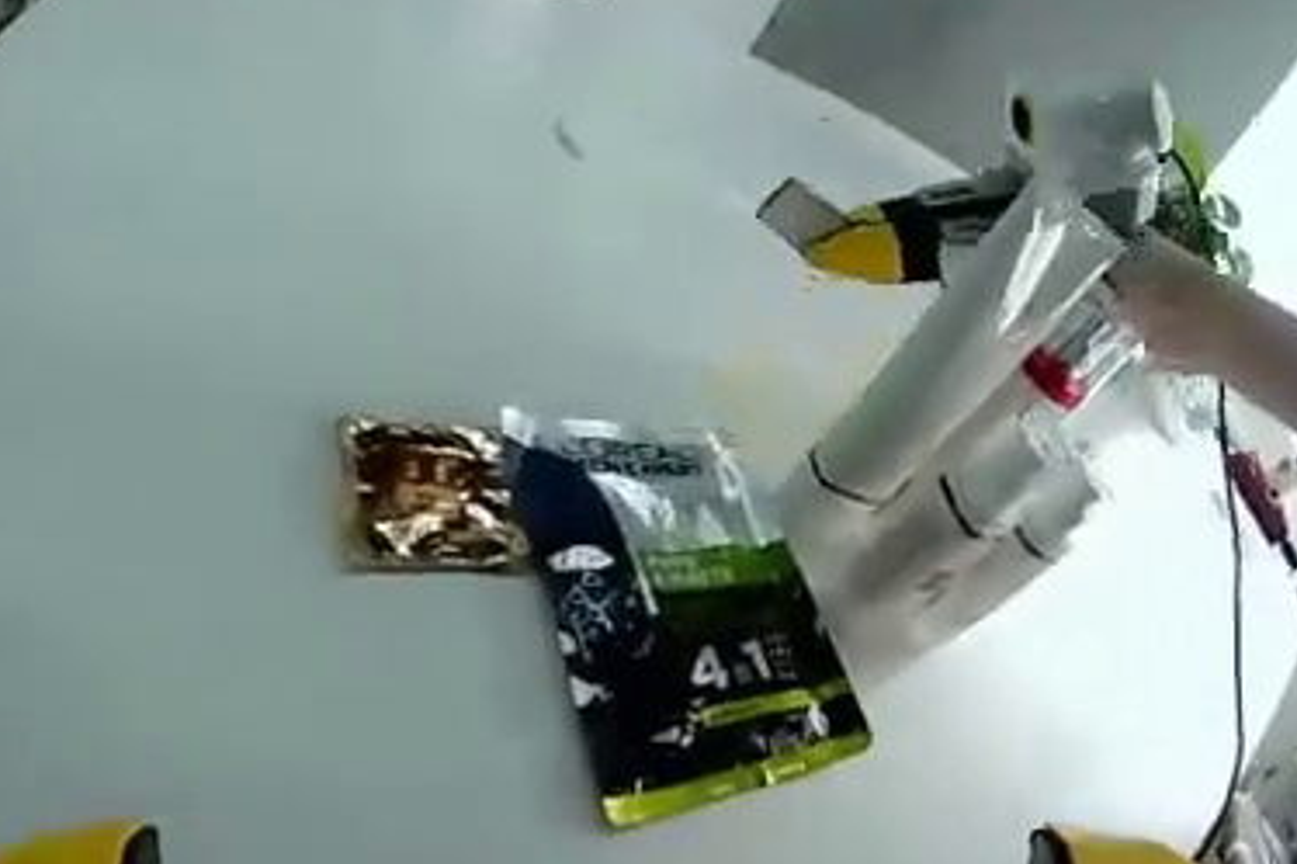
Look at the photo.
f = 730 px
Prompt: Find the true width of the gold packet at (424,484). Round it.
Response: The gold packet at (424,484) is approximately 0.06 meters in width.

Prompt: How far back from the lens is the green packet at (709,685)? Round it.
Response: The green packet at (709,685) lies at roughly 0.25 meters from the camera.

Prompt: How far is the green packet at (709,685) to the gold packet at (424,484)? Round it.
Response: A straight line from the green packet at (709,685) to the gold packet at (424,484) would be 0.12 meters long.

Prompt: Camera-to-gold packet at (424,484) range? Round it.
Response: The range from the camera to the gold packet at (424,484) is 0.25 meters.

